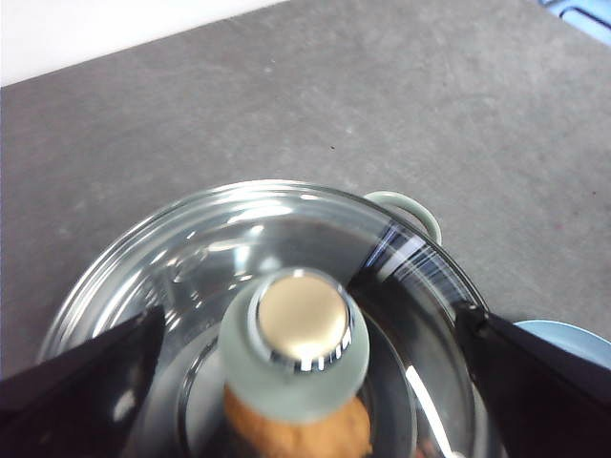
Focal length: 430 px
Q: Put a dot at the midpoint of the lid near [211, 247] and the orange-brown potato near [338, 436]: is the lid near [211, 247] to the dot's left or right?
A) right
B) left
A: B
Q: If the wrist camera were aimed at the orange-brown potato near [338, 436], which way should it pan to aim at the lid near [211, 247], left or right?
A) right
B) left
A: B
